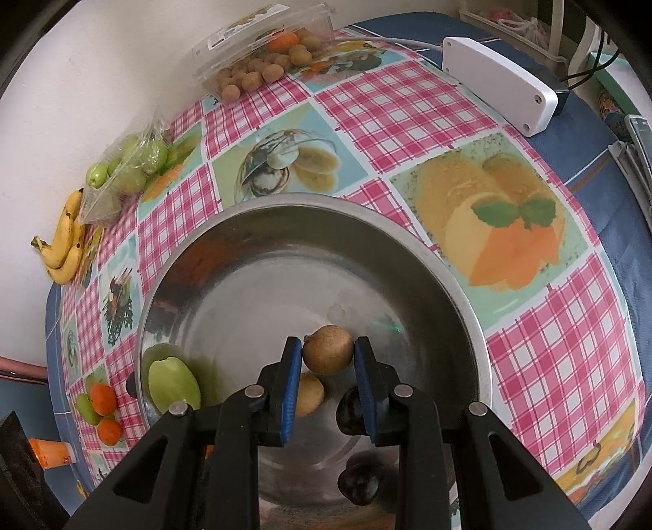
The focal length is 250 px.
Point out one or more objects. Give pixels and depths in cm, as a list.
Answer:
- wide steel bowl [310, 200]: 13.1 cm
- brown longan [328, 355]: 11.5 cm
- large green fruit [173, 383]: 13.6 cm

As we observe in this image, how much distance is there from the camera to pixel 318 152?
0.584 ft

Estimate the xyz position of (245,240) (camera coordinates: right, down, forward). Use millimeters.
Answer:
(-52, -26, 158)

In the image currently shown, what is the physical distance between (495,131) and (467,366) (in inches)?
7.07

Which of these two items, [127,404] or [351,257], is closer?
[351,257]

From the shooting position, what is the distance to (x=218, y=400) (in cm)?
15.5

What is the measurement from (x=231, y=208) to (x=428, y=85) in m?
0.21

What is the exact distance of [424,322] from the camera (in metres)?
0.12

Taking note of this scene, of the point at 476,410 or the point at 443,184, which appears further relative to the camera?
the point at 443,184

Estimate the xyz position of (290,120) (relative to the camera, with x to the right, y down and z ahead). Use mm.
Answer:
(-32, -148, 195)

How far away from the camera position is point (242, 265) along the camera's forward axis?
16.7 centimetres

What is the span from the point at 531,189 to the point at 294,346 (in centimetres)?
18.5

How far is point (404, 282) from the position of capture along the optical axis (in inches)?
4.81

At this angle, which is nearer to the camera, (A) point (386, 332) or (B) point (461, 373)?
(B) point (461, 373)

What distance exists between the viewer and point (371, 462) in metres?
0.12

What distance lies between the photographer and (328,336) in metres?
0.12

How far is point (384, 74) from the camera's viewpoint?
180 mm

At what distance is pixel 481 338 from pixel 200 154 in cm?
29.2
